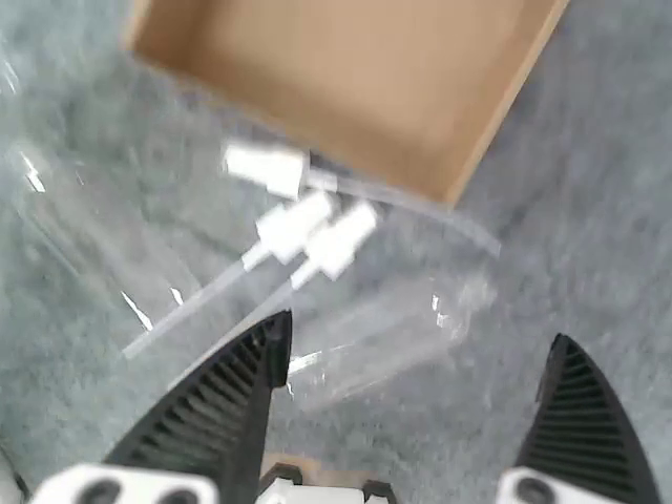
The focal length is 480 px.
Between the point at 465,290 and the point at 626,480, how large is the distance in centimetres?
18.3

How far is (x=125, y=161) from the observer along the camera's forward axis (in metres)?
0.259

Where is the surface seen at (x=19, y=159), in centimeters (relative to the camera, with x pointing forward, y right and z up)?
(26.0, -17.0, 4.9)

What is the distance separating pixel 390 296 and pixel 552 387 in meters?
0.159

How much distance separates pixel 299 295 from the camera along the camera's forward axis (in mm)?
261

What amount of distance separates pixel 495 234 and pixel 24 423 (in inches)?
11.55

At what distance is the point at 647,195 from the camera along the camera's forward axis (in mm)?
244

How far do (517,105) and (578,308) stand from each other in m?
0.111

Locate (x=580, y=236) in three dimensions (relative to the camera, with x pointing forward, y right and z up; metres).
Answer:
(0.249, 0.129, 0.006)

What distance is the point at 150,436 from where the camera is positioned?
0.085m

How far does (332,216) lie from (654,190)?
0.165 meters

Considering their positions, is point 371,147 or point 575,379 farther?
point 371,147

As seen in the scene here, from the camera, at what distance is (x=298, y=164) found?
245 millimetres

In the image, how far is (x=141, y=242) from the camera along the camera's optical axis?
10.35 inches

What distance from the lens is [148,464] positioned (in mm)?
80

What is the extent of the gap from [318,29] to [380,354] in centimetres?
17.3

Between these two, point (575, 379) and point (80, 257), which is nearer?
point (575, 379)

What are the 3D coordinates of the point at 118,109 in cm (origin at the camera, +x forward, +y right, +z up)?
(25.7, -11.5, 7.5)

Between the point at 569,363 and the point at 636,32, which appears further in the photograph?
the point at 636,32

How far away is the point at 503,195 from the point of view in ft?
0.810

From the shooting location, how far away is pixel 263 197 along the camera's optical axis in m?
0.254
